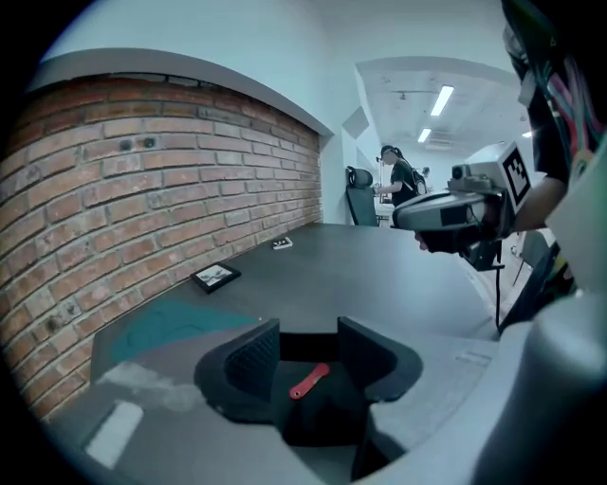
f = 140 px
<question>I want to know how far the surface at (374, 250) is from the camera.</question>
<answer>50.2 cm</answer>
<question>I'm trying to figure out if the surface at (288, 171) or the surface at (311, 305) is closer to the camera. Which?</question>
<answer>The surface at (311, 305)</answer>
<question>Camera-wise, the surface at (311, 237) or the surface at (372, 318), which is closer?</question>
<answer>The surface at (372, 318)</answer>
<question>How far is the surface at (263, 119) from where the picture was taken?</question>
<answer>52.5 cm</answer>
<question>What's the camera's distance to the surface at (304, 272)?</question>
<answer>40.8 cm</answer>
